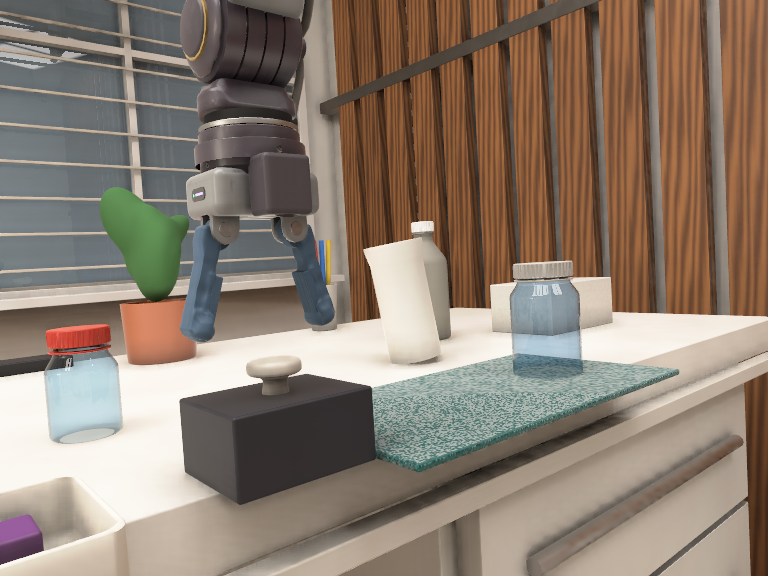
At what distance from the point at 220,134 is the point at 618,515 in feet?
1.796

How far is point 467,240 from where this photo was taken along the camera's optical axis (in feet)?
5.827

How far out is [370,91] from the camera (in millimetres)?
2060

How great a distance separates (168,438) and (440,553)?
25.1 centimetres

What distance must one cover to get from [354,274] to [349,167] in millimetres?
393

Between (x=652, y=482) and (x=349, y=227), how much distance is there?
1.639 m

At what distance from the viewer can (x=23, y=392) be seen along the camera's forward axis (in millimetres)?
718

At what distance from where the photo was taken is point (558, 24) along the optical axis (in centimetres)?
149.1

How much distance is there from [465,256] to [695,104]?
0.732 metres

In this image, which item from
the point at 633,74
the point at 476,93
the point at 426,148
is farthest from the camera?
the point at 426,148

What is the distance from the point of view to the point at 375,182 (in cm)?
208.1

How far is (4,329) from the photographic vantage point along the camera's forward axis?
1631 millimetres

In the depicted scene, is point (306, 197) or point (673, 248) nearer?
point (306, 197)

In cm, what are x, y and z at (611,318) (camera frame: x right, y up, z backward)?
(39.3, -5.3, -103.0)

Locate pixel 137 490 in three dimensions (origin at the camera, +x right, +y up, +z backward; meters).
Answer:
(-0.152, -0.125, -0.367)

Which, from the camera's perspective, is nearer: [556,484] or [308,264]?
[308,264]

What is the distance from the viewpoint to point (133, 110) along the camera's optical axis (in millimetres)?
1821

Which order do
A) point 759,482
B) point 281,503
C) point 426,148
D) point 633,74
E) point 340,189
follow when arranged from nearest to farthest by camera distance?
point 281,503 → point 759,482 → point 633,74 → point 426,148 → point 340,189

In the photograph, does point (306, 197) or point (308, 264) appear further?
point (308, 264)

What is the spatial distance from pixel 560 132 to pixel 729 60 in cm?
40.1

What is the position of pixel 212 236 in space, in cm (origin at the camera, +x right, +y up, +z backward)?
(-10.4, 3.1, -36.1)

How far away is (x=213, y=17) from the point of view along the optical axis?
0.345 metres

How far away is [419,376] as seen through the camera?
2.092 ft
